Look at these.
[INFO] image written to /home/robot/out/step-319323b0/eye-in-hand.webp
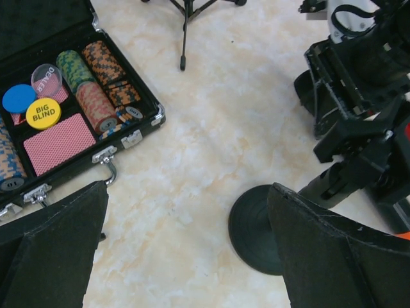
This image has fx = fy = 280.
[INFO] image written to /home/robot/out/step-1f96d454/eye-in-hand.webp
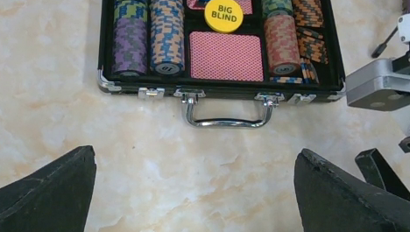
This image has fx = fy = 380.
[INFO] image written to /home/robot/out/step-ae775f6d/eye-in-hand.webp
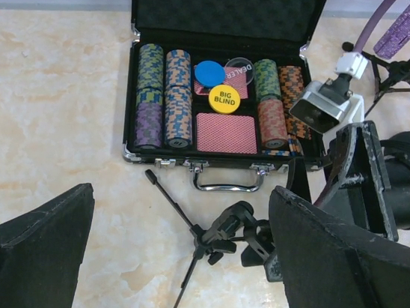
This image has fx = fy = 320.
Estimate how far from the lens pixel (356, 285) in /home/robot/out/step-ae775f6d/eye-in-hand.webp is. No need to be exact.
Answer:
8 cm
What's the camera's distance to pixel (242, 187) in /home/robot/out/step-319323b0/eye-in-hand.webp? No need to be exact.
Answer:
38 cm
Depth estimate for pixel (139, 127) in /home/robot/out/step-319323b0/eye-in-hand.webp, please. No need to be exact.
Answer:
37 cm
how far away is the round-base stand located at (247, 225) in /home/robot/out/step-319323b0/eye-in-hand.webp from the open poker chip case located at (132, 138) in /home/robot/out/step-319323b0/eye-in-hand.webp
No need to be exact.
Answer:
18 cm
